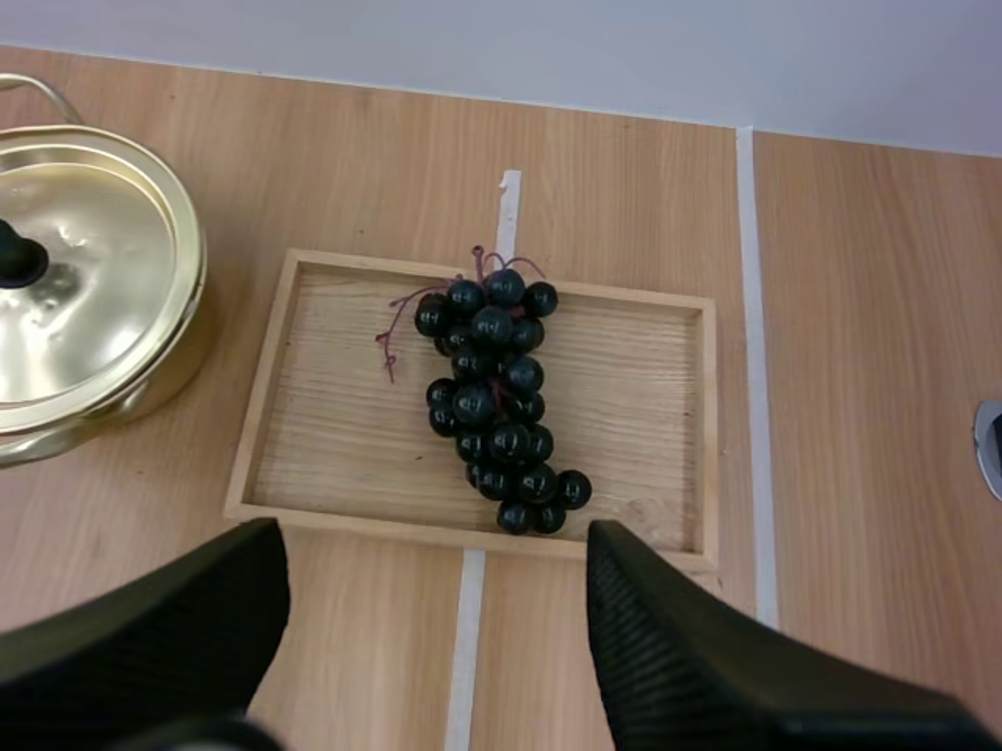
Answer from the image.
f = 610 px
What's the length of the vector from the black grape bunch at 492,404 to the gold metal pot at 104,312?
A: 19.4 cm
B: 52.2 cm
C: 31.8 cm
A
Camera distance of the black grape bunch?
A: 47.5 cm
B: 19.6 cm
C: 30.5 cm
C
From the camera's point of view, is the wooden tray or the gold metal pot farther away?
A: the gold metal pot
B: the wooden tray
B
